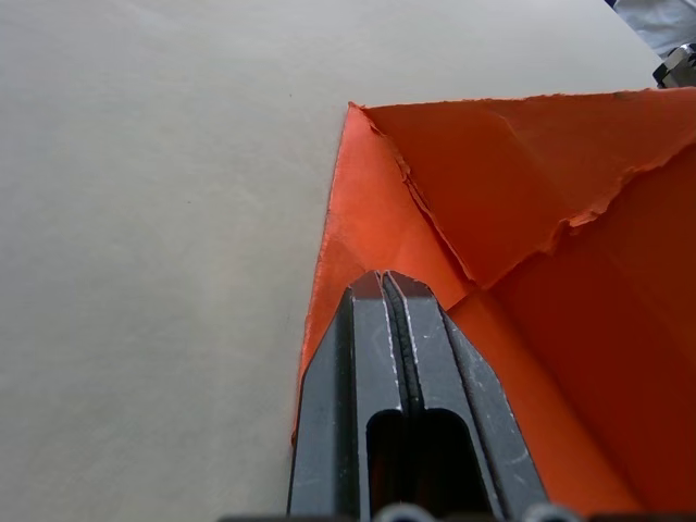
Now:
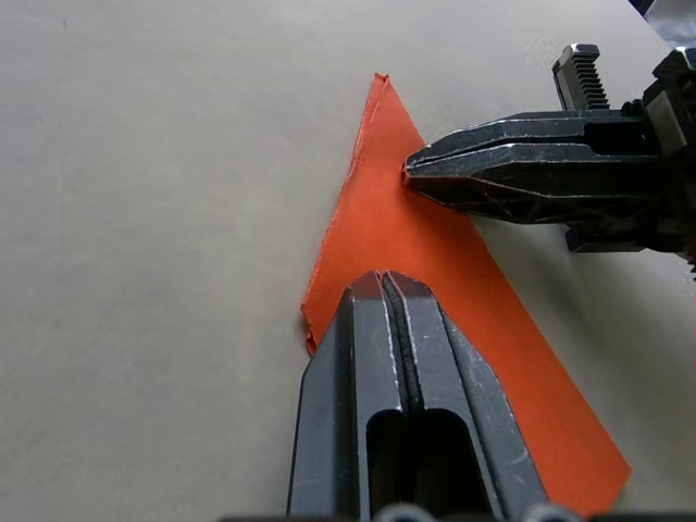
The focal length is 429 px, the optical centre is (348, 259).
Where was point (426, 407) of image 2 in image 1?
on the gripper
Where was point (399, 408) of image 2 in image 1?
on the gripper
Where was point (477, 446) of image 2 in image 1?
on the gripper
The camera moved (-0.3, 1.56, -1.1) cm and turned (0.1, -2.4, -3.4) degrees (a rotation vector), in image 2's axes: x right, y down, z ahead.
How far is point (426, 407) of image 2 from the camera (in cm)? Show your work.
Match in image 1: it moves with the camera, so can't triangulate
Depth by eye: about 5.8 cm
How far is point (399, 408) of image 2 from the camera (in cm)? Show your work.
Match in image 1: it moves with the camera, so can't triangulate
Depth by eye: about 5.9 cm
